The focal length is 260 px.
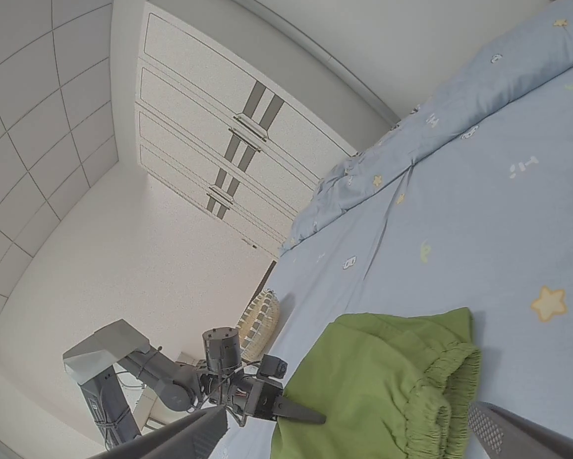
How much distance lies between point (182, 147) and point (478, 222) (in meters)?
2.09

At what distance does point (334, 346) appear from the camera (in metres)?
0.34

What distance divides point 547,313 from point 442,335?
104mm

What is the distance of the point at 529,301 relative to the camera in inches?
6.58

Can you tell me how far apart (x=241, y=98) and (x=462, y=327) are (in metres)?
1.54

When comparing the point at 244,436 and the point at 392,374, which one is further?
the point at 244,436

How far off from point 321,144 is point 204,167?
104.0 cm

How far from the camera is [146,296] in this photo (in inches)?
125.30

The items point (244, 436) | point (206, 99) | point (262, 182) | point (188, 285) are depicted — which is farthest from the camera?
point (188, 285)

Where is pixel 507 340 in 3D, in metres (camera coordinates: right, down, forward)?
(0.201, 0.094, 0.164)

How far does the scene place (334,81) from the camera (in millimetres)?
1501

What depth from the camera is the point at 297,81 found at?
1344 mm

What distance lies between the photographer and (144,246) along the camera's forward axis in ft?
11.26

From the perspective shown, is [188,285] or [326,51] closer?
[326,51]

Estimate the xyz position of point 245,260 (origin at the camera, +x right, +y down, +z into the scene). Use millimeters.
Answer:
(-629, 448, 3892)

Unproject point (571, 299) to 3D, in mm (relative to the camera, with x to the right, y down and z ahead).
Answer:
(241, 47, 129)

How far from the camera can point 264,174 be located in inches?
70.94

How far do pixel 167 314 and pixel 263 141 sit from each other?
2678 millimetres

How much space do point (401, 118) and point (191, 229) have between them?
312.9 cm

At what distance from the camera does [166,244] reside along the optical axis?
11.617 ft

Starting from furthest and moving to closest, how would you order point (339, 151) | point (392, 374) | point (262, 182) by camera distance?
point (262, 182), point (339, 151), point (392, 374)

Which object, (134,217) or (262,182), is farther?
(134,217)

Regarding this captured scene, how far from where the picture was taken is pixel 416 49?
121.4 centimetres
